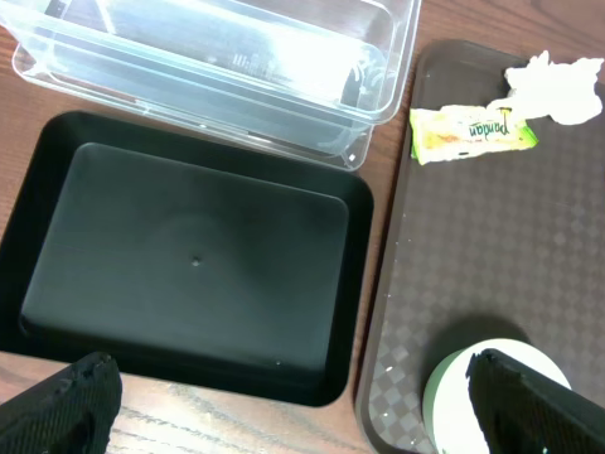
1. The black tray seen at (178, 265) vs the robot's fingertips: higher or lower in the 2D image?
higher
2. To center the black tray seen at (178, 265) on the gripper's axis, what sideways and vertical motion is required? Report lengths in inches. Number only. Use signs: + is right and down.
-3.7, 4.2
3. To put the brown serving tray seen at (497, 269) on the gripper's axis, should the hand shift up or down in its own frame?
down
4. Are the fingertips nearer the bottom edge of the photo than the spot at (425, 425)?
no
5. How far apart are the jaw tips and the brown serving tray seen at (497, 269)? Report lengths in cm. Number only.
34.5
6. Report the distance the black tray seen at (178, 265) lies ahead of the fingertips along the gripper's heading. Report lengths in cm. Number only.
22.2
